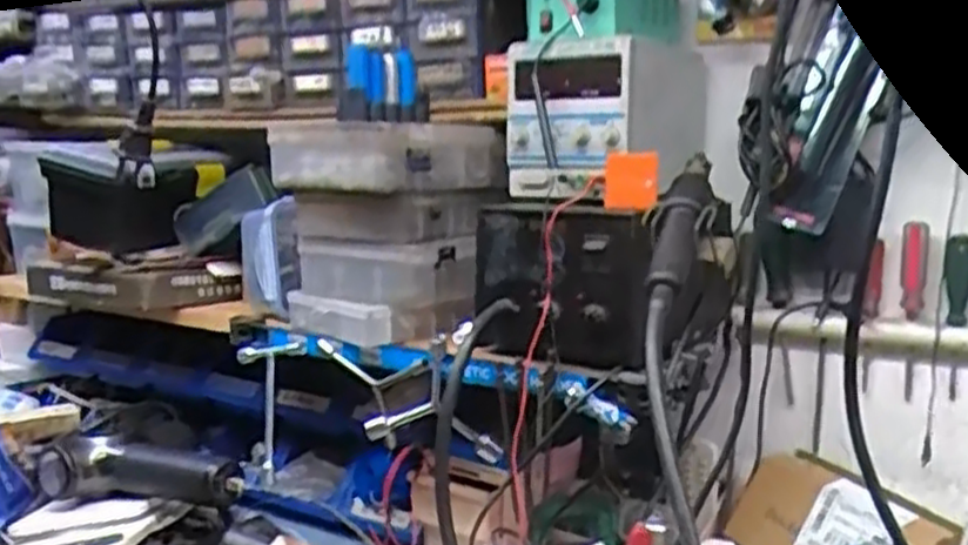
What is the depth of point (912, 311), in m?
0.849
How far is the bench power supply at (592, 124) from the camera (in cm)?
88.6
